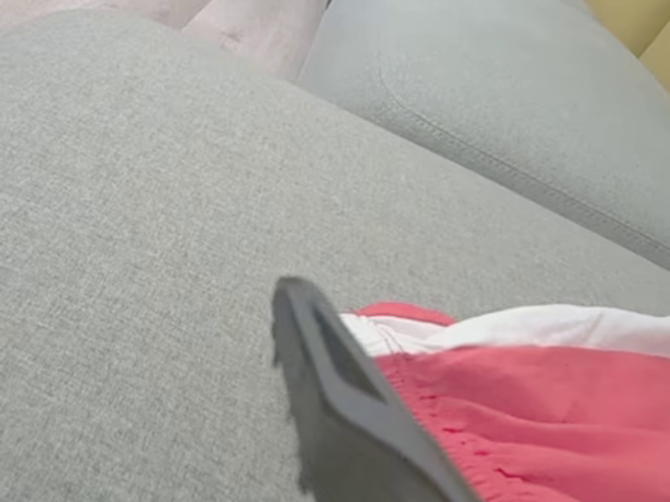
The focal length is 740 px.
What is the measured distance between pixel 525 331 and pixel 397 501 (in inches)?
9.16

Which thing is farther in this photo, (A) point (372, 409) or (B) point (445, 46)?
(B) point (445, 46)

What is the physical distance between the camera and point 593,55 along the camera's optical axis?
1.174m

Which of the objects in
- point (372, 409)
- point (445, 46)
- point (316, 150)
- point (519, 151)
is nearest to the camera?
point (372, 409)

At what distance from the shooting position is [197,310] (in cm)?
28.2

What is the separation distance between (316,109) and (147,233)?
0.739ft

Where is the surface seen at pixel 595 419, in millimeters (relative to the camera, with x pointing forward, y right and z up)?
(312, 91, -61)

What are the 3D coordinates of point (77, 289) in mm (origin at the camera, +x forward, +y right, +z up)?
(259, -91, -15)

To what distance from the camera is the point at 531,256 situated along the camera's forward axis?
0.458 metres

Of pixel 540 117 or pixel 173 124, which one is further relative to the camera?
pixel 540 117

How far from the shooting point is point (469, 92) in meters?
0.774

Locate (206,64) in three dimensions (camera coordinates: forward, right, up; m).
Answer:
(0.479, -0.081, 0.122)

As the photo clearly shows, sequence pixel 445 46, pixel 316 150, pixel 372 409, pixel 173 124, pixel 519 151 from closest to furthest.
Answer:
1. pixel 372 409
2. pixel 173 124
3. pixel 316 150
4. pixel 519 151
5. pixel 445 46

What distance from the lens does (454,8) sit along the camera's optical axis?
3.325 ft

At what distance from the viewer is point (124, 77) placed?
16.09 inches

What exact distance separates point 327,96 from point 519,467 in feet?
2.014

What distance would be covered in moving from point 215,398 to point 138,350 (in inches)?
1.21

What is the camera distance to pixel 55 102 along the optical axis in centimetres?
35.4

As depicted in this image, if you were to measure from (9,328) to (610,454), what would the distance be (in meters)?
0.201

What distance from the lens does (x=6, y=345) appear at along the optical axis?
0.748ft

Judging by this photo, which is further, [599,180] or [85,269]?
[599,180]

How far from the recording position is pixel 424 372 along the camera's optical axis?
0.261 metres

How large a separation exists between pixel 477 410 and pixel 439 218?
0.190 metres
